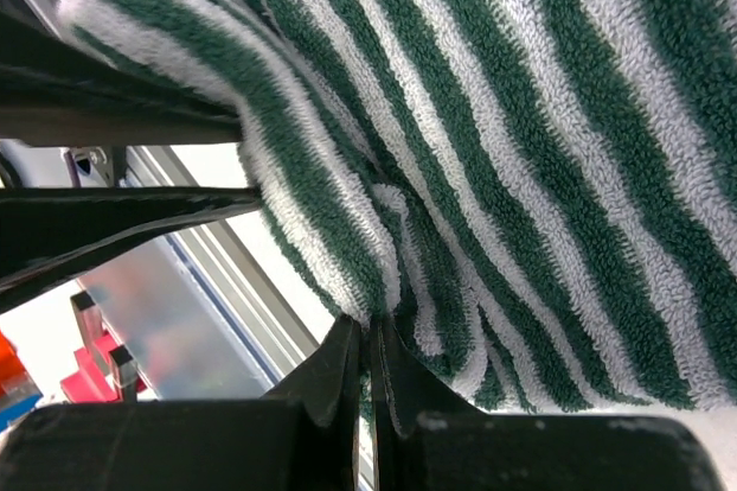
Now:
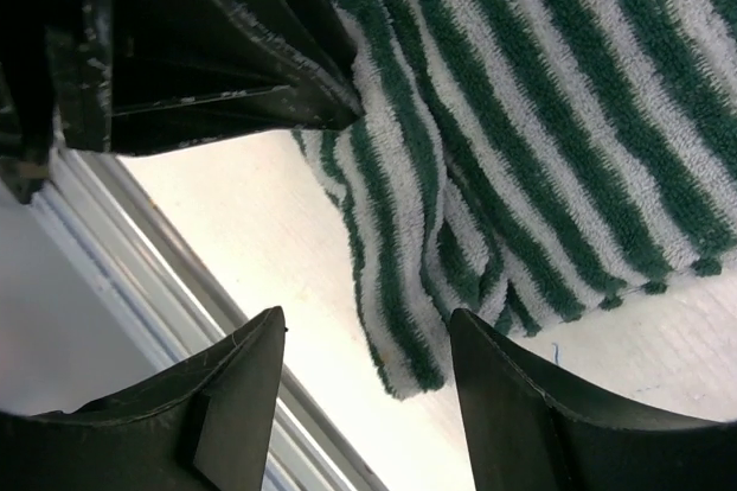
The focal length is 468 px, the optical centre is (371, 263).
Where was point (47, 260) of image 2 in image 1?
hidden
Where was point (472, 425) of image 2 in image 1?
on the gripper
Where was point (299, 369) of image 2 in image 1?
hidden
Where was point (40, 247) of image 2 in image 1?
hidden
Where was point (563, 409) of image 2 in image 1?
on the gripper
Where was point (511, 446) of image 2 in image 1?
on the gripper
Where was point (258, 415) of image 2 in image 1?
on the gripper
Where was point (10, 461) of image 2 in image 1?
on the gripper
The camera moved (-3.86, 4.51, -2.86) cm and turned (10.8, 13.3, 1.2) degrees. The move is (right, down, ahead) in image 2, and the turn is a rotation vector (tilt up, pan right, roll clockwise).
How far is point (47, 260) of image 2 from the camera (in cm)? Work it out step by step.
In image 1: hidden, so can't triangulate
Depth by eye ≈ 37.6 cm
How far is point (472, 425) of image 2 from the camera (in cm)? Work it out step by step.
In image 1: it moves with the camera, so can't triangulate
Depth by eye ≈ 11.9 cm
